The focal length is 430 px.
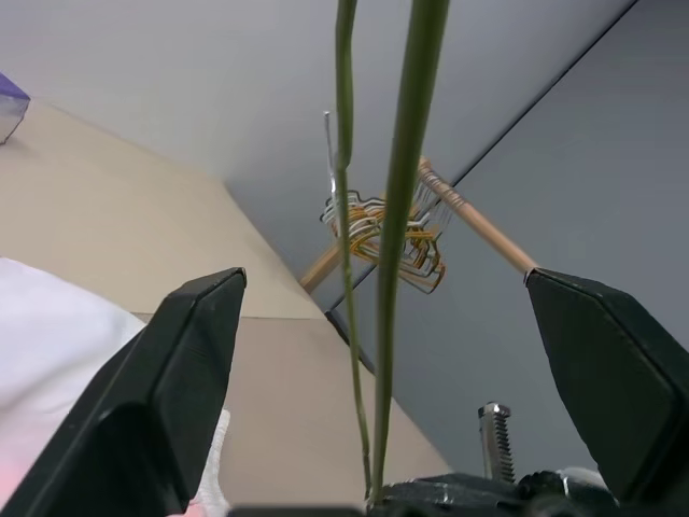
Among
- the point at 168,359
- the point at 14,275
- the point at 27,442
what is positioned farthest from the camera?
the point at 14,275

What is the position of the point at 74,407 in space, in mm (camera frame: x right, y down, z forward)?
(-39, 21, 60)

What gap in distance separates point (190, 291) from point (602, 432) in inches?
3.16

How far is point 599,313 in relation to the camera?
0.251ft

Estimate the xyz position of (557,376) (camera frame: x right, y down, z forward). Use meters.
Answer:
(0.046, 0.025, 0.092)

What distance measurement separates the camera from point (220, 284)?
88mm

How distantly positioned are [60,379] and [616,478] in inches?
11.59

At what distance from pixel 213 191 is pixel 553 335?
81.2cm

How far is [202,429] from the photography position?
7.5 cm

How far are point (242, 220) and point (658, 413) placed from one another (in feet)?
2.654

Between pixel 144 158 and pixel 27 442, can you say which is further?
pixel 144 158

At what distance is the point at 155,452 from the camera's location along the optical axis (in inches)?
2.46

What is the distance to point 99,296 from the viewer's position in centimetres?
33.2

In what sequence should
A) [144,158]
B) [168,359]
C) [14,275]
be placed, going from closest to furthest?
[168,359] < [14,275] < [144,158]

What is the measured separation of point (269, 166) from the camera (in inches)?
36.03

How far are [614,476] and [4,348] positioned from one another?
0.303 m

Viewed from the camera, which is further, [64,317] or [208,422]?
[64,317]

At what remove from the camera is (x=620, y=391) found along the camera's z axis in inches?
2.77

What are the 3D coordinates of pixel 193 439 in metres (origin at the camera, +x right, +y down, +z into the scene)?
(-0.025, 0.030, 0.071)

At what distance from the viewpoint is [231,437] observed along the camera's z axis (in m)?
0.343

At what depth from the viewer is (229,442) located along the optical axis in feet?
1.109

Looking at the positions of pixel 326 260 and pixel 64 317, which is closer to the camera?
pixel 64 317

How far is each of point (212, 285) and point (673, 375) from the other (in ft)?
0.260
